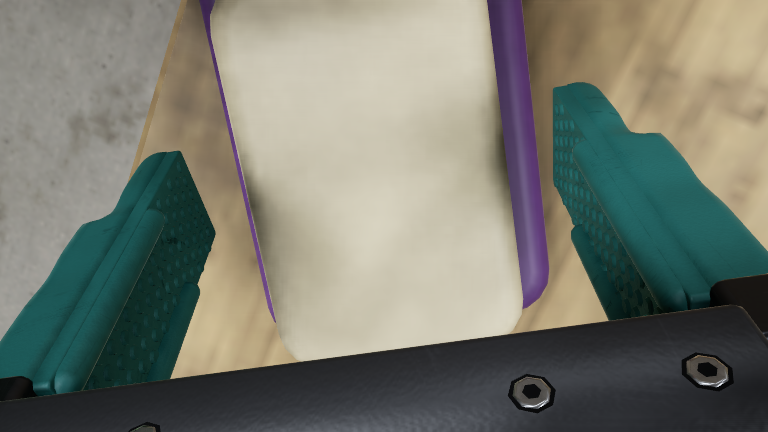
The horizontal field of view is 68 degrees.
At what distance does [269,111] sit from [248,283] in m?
0.13

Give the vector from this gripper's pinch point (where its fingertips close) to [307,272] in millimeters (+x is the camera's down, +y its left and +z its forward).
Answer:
(29, 18, 5)

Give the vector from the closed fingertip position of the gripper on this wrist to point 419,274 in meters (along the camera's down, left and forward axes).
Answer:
(0.029, -0.013, 0.004)

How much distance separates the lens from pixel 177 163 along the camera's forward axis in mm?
145

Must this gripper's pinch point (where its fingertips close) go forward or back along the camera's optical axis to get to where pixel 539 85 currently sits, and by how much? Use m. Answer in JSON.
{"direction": "forward", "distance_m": 0.080}

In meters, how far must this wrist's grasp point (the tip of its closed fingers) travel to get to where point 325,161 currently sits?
0.01

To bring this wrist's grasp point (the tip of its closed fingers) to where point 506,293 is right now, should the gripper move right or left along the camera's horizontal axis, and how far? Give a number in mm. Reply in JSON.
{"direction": "right", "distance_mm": 37}

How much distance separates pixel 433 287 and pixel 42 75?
1.24 metres

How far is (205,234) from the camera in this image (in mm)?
155

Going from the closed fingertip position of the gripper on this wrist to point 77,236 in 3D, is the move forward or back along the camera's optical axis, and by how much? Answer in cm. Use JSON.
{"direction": "back", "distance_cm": 3.2}

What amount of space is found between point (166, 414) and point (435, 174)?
0.321ft

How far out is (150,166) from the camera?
14.2 centimetres

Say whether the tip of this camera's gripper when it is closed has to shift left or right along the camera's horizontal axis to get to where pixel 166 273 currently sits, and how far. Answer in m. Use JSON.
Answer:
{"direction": "left", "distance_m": 0.046}

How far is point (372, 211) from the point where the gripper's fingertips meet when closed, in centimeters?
1.2

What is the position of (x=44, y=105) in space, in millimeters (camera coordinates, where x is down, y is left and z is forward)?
(-222, 682, 1154)

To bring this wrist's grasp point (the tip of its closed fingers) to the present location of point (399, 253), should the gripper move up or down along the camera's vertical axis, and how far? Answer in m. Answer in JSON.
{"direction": "down", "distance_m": 0.024}

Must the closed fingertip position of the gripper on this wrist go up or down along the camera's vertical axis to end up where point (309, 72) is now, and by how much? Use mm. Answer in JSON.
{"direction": "up", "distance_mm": 23}

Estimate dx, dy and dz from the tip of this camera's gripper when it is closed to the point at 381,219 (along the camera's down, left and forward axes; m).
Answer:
(0.014, -0.003, 0.000)

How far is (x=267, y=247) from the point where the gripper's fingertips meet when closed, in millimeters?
36

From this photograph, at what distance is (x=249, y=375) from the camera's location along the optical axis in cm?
6.9
